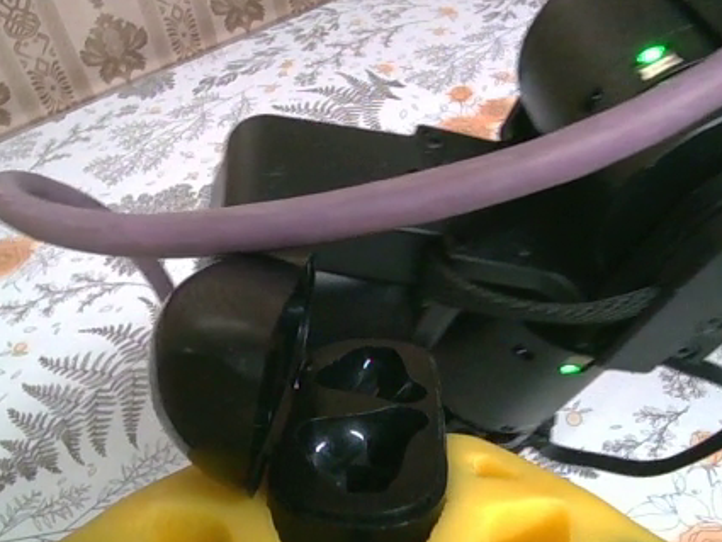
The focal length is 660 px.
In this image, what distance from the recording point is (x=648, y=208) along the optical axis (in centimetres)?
13.2

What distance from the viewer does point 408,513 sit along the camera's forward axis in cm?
7.0

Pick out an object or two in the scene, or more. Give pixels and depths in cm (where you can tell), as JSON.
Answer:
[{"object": "cable", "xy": [303, 209]}, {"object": "black charging case", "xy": [362, 447], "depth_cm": 8.5}]

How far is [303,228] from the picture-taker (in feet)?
0.302

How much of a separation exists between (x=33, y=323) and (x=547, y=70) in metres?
0.398

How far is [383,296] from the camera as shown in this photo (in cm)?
16.4

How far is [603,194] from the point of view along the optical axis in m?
0.131

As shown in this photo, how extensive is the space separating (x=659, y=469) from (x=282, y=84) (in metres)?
0.444

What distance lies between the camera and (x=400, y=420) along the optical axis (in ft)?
0.283

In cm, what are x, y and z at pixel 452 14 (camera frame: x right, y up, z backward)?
(9.3, 26.1, -66.1)

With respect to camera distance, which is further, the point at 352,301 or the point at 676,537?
the point at 676,537

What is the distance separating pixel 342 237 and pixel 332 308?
0.230ft

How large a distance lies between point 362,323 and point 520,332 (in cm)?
4.1

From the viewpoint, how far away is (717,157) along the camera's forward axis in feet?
0.408

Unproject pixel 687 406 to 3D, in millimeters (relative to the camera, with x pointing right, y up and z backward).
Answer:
(175, -73, -362)

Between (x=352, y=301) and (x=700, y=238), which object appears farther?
(x=352, y=301)

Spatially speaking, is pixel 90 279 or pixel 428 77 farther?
pixel 428 77

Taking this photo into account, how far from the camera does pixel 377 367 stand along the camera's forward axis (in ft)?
0.337
